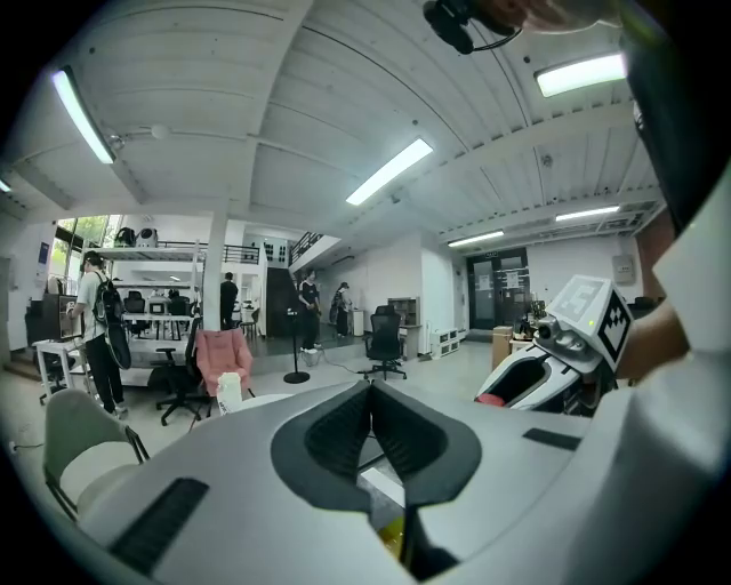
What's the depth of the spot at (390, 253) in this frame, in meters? About 4.247 m.
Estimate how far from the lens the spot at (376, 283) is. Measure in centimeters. About 458.8 cm.
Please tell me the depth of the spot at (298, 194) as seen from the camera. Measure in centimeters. About 236.9 cm.
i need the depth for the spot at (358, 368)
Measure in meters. About 2.976 m.
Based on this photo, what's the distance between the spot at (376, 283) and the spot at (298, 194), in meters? About 2.865 m.
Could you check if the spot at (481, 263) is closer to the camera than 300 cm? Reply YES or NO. NO.
